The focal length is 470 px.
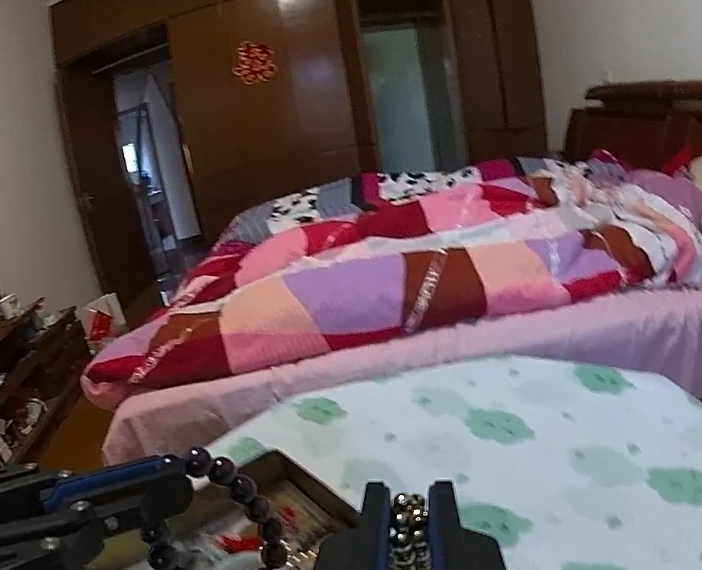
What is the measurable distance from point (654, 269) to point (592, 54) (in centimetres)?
215.7

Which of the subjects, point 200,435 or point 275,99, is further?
point 275,99

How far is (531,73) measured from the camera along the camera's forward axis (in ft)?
10.34

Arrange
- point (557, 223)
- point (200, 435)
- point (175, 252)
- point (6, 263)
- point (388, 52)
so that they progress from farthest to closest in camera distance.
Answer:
1. point (175, 252)
2. point (388, 52)
3. point (6, 263)
4. point (557, 223)
5. point (200, 435)

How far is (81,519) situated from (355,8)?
324.1cm

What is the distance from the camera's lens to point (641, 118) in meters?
1.88

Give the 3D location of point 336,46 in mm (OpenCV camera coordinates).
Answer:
(-145, -1717, 3054)

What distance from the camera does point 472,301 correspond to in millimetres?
970

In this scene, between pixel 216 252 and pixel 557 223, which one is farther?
pixel 216 252

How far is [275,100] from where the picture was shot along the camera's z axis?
10.289 ft

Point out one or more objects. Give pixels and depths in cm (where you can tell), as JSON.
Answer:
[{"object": "table", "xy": [686, 437], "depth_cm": 32.0}, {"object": "gold bead chain", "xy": [410, 545]}, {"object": "patchwork quilt", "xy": [418, 269], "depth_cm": 101.2}]

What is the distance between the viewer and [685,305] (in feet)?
3.01

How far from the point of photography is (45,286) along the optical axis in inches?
99.03

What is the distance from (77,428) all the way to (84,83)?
2.82 metres

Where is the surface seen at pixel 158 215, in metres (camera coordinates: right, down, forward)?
(-1.975, -0.774, 4.537)

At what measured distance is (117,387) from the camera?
964 mm

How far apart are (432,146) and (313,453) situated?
392.0cm

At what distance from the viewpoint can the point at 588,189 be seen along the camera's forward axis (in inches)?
57.70
